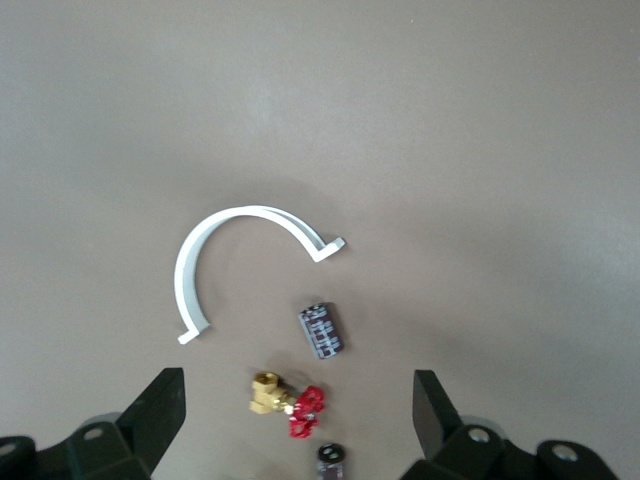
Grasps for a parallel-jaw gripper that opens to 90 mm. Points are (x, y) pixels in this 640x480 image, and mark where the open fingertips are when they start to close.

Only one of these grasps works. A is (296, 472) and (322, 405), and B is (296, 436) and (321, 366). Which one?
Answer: B

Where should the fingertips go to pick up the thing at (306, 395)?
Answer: [[297, 372], [318, 435]]

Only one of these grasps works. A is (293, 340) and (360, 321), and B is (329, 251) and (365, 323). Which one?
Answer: A

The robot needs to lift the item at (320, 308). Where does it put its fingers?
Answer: [[301, 334], [347, 318]]

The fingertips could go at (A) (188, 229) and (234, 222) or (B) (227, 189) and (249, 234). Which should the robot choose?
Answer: B

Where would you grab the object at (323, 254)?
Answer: [[208, 207], [225, 234]]

